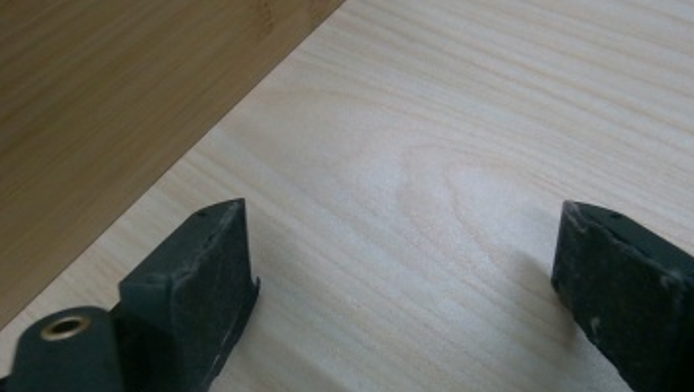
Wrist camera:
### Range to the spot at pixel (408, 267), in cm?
10.6

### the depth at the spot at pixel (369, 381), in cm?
9.3

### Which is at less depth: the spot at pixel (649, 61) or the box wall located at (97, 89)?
box wall located at (97, 89)

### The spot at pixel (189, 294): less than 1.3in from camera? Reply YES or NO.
NO

